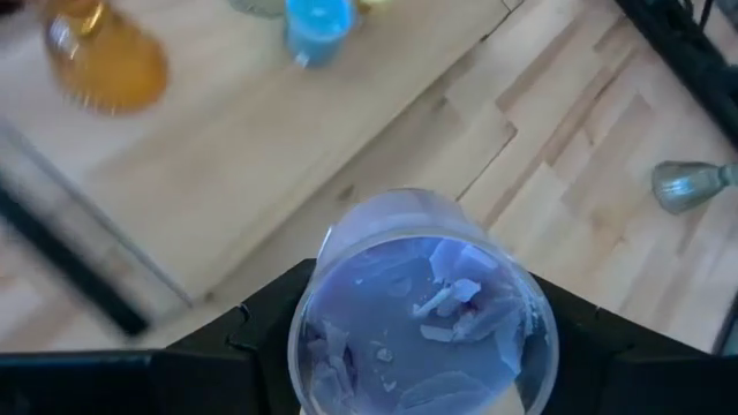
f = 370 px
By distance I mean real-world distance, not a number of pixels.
Input: Give me the direct distance from pixel 75,183 to pixel 398,158.
Output: 25.4 cm.
Input: Give me the range from the camera to pixel 525,300.
Output: 8.0 cm.
Input: Tell me which of pixel 593,166 and pixel 170,316 sits nearer to the lens.
Output: Pixel 170,316.
Input: Please tell me the depth of pixel 627,204 as seen from the camera.
Output: 45.1 cm.
Input: Which has more distance from the camera: pixel 404,344 or pixel 75,183?
Output: Pixel 75,183.
Input: Depth estimate for pixel 398,158, please.
Output: 36.5 cm.
